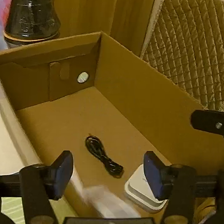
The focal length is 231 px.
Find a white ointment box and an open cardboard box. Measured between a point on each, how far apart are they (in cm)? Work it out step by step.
White ointment box: pixel (105, 200), depth ≈ 30.7 cm
Open cardboard box: pixel (144, 89), depth ≈ 37.4 cm
Offset across the image ≈ 17.2 cm
Depth offset = 37.4 − 30.7 = 6.7 cm
Straight-line distance = √(offset across the image² + depth offset²) = √(17.2² + 6.7²) = 18.5 cm
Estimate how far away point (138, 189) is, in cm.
29.7
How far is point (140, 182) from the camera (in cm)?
30.7
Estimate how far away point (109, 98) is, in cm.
46.7
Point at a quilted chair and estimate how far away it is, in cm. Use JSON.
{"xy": [203, 46], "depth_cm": 69.7}
